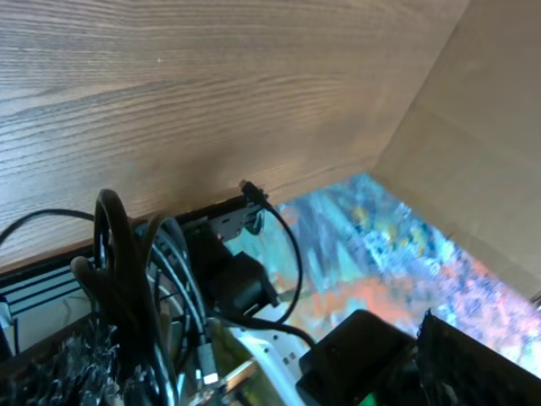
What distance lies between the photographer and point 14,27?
25.2 cm

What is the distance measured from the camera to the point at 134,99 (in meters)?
0.351

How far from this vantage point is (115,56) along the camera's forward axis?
0.312 m

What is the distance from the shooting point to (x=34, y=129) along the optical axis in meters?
0.306

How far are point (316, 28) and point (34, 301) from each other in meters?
0.462

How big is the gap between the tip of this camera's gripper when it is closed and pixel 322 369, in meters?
0.198

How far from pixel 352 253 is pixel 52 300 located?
2.647ft

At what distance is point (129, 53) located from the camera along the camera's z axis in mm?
318

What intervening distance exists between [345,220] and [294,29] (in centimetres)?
69.6

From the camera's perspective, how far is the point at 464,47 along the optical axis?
0.703 metres

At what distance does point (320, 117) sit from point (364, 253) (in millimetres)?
550

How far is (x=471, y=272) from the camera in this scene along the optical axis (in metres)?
0.821

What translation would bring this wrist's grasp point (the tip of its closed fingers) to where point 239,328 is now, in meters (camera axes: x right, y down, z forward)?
(-0.035, 0.114, 0.334)

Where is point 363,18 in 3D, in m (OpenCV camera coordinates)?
(0.128, -0.253, 0.501)

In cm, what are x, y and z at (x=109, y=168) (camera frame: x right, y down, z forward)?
(-16.9, -3.6, 38.5)

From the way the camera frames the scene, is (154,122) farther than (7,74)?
Yes

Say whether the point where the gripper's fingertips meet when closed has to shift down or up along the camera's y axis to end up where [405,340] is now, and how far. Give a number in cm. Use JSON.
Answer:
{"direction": "down", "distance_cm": 7.2}

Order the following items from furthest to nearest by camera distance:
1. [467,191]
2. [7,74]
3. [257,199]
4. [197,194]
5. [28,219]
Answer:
[467,191] → [257,199] → [197,194] → [28,219] → [7,74]

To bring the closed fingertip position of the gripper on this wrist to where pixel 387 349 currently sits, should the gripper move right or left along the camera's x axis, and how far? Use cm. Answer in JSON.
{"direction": "right", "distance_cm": 9.0}

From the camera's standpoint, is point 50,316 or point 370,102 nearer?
point 50,316

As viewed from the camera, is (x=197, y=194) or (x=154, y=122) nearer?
(x=154, y=122)

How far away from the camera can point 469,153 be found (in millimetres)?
750

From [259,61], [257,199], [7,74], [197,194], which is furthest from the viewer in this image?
[257,199]

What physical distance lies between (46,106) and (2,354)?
0.245 meters

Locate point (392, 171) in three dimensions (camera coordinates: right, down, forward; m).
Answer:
(0.295, -0.075, 0.885)

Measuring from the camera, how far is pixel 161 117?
387 millimetres

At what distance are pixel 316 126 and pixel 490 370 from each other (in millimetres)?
561
